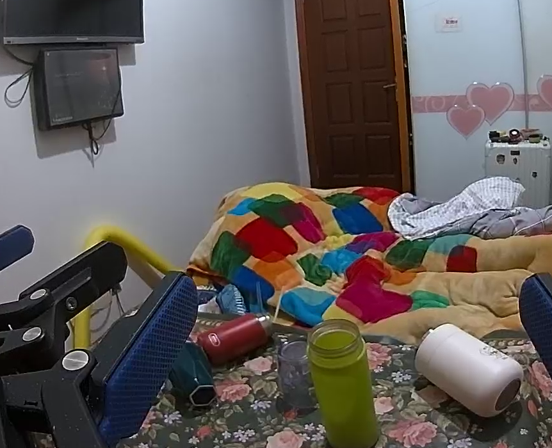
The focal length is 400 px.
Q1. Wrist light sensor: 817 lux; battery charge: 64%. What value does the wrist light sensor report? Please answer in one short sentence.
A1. The wrist light sensor reports 817 lux.

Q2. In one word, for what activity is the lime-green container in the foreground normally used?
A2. Drinking

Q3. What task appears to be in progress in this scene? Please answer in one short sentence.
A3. A gripper appears to be being used to handle the items on the floral surface.

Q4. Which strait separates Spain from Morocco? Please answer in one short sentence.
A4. The Strait of Gibraltar separates Spain from Morocco.

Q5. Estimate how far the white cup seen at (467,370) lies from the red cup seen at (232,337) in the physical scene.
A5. 14.4 inches.

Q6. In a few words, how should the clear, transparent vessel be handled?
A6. Gently, with a light grip.

